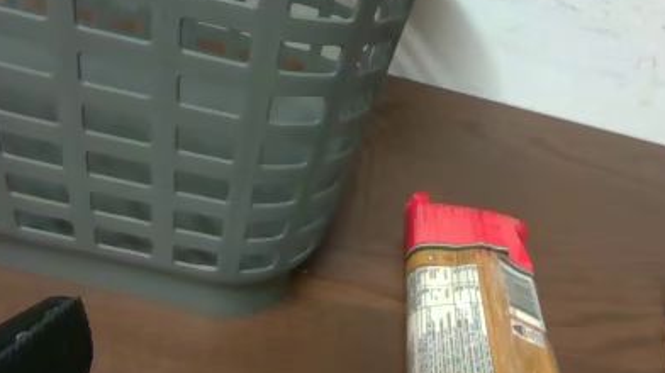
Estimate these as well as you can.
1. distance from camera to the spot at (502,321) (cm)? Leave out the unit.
29.3
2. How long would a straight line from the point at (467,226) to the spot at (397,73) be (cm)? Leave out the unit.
30.2
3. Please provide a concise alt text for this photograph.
A grey plastic basket and a package with a red end rest on a brown wood-look surface.
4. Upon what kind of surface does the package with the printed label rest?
On a brown wood-look surface
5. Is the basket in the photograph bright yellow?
No, the basket is grey.
